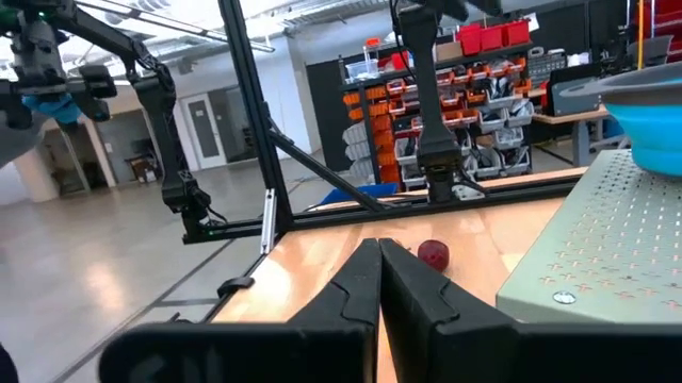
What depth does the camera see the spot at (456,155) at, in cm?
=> around 68.7 centimetres
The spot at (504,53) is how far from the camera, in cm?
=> around 205.1 centimetres
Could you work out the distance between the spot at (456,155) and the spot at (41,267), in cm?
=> around 470.5 centimetres
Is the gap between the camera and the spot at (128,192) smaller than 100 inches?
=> no
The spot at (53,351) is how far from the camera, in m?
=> around 2.077 metres
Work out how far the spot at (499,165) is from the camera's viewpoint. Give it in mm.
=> around 2183 millimetres
